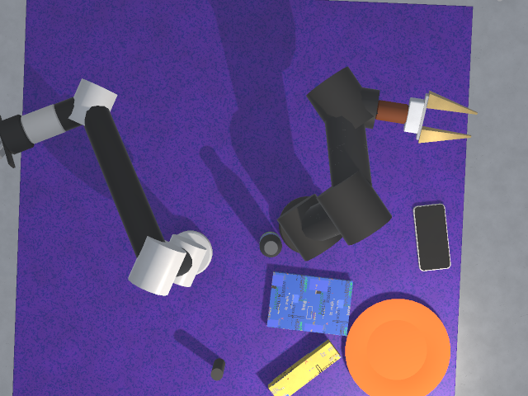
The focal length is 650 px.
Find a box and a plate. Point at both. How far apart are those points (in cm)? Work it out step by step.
Box: at (304, 370), depth ~ 154.0 cm
Plate: at (398, 349), depth ~ 157.3 cm
Gap in the image plane ~ 23.3 cm
Depth gap = 157.3 - 154.0 = 3.3 cm
Distance = sqrt(gap in the image plane**2 + depth gap**2) = sqrt(23.3**2 + 3.3**2) = 23.5 cm
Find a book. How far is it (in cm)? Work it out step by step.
Location: (309, 304)
Edge pixels: (269, 298), (349, 308)
Apparent size = sqrt((349 - 269)**2 + (308 - 298)**2) = 81 px
Actual size ~ 19.3 cm
Depth = focal length * actual size / apparent size = 650 * 19.3 / 81 = 154.9 cm
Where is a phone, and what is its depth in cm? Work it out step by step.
Location: (431, 237)
Edge pixels: (428, 204), (435, 269)
Apparent size = sqrt((435 - 428)**2 + (269 - 204)**2) = 65 px
Actual size ~ 15.8 cm
Depth = focal length * actual size / apparent size = 650 * 15.8 / 65 = 158.0 cm
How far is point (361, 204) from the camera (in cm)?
124.5
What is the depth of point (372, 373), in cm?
157.1
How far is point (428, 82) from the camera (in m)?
1.57
